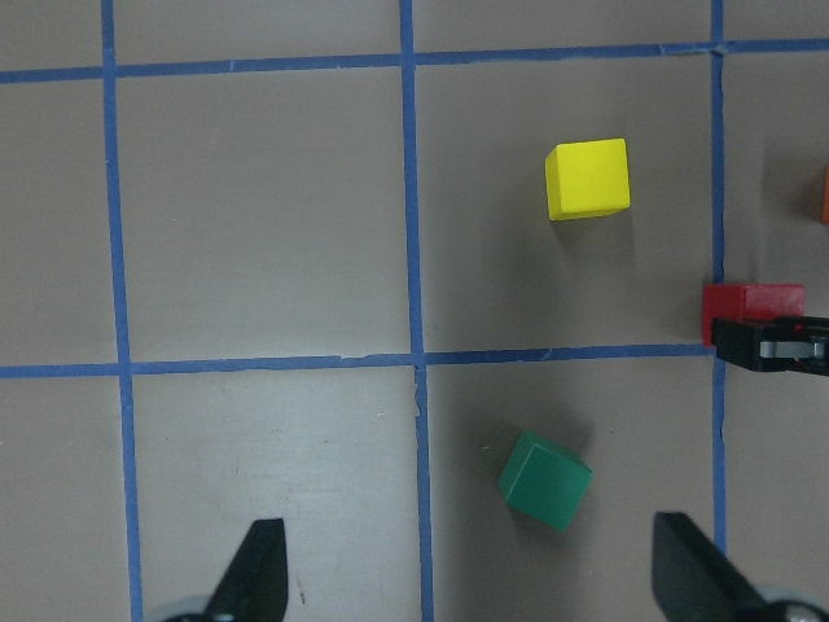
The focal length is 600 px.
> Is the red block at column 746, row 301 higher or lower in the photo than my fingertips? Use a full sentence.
In the photo, the red block at column 746, row 301 appears higher than the fingertips.
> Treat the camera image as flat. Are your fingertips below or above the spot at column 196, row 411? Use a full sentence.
In the camera image, the fingertips are below the spot at column 196, row 411.
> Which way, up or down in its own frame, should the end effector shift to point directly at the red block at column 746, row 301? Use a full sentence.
For pointing at the red block at column 746, row 301, the required vertical shift in the gripper's own frame is up.
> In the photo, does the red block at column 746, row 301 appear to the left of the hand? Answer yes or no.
no
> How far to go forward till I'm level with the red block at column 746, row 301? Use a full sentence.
For the fingertips to be even with the red block at column 746, row 301, the arm must advance 27.5 centimetres.
